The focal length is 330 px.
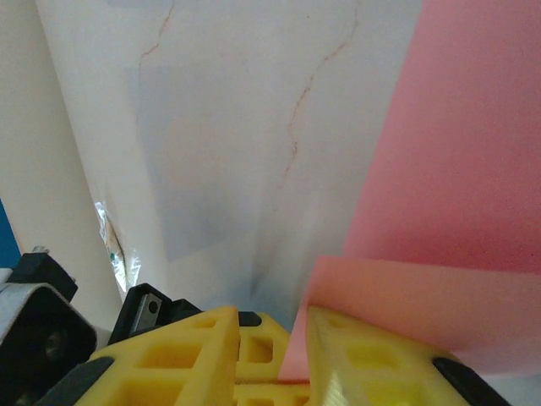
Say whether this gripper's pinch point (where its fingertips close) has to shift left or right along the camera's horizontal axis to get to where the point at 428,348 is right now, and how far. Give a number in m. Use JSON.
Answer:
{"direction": "right", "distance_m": 0.031}

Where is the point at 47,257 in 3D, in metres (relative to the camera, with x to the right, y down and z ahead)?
(-0.074, 0.018, 0.110)

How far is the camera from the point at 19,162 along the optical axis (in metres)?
0.558

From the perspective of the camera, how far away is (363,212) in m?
0.104

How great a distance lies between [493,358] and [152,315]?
0.145m

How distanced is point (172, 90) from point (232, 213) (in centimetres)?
8.4

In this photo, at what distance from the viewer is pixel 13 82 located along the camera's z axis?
0.540m

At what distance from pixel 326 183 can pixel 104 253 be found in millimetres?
654

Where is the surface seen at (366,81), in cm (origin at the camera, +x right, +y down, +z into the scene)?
(2.7, -3.3, 9.1)

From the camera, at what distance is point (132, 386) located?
2.31 inches

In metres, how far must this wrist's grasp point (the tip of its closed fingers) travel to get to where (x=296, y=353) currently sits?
0.023

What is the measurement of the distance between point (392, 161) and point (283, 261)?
0.073 m

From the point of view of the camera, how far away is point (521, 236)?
6.7 centimetres

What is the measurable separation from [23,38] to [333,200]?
2.166ft

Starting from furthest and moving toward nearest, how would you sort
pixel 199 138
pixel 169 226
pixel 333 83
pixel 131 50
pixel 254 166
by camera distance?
pixel 169 226, pixel 131 50, pixel 199 138, pixel 254 166, pixel 333 83

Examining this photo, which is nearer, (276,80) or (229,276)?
(276,80)

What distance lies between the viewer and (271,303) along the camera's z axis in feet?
0.549

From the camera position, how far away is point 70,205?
2.003 feet

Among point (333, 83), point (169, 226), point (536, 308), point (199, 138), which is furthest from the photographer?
point (169, 226)

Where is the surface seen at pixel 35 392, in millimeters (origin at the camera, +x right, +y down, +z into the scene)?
(-70, 57, 99)

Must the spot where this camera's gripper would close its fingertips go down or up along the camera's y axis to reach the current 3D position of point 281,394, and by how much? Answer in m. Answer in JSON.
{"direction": "down", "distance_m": 0.033}

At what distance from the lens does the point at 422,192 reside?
8.6 centimetres

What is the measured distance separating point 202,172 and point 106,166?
0.900ft

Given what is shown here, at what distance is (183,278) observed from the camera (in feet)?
0.901

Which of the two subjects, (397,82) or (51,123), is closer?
(397,82)

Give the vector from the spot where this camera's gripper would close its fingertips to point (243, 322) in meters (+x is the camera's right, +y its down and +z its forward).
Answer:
(-0.012, 0.016, 0.043)

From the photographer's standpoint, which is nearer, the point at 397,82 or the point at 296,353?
the point at 397,82
